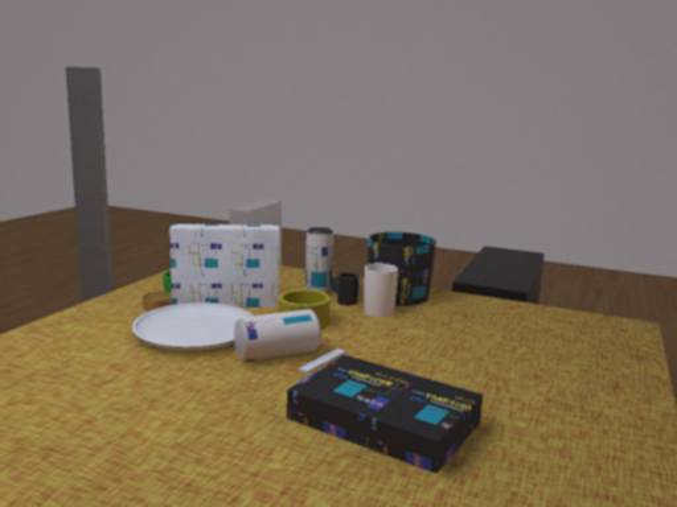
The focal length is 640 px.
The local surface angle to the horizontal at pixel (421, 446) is 90 deg.
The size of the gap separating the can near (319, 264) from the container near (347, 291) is 31 millimeters.
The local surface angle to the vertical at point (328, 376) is 90 deg.
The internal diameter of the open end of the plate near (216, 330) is 194 millimeters.
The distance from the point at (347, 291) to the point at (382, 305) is 86 millimeters.
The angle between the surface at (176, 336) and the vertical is 90 deg.
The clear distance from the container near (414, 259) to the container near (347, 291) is 30 millimeters.
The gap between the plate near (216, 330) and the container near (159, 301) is 27 millimeters.
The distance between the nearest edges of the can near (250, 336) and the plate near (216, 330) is 8 millimeters.
